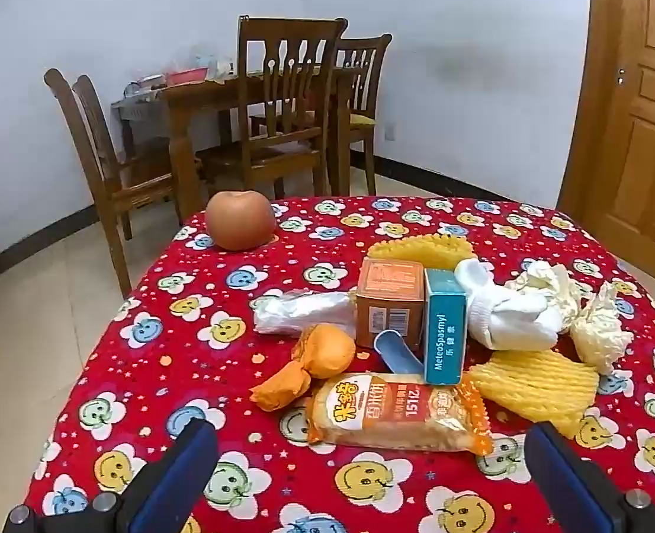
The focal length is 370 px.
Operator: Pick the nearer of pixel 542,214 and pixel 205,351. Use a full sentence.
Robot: Of pixel 542,214 and pixel 205,351, the shallower in depth is pixel 205,351.
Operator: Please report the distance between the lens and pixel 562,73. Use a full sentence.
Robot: Pixel 562,73 lies at roughly 1.236 m from the camera.
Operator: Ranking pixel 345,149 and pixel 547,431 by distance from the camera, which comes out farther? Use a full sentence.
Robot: Between pixel 345,149 and pixel 547,431, the greater distance from the camera belongs to pixel 345,149.
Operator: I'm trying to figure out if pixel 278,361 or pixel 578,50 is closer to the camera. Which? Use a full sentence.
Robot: Comparing pixel 278,361 with pixel 578,50, the nearer to the camera is pixel 278,361.
